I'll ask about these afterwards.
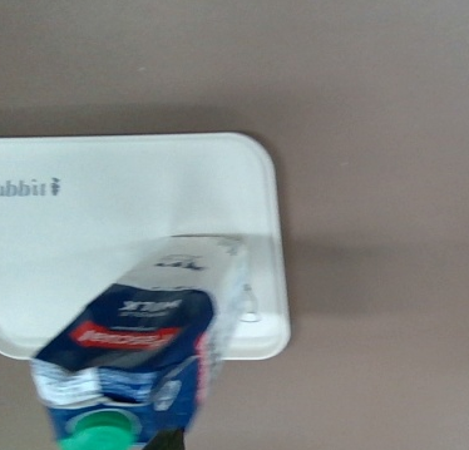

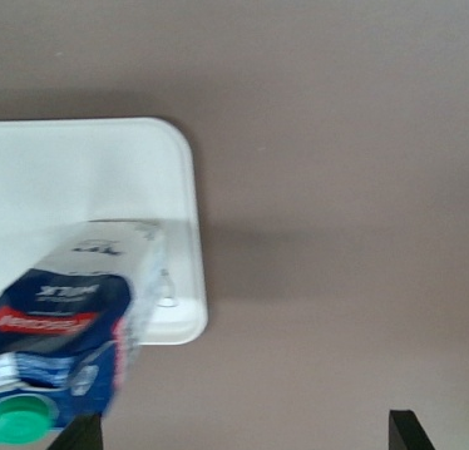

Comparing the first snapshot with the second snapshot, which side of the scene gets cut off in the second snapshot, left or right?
left

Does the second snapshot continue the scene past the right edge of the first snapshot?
yes

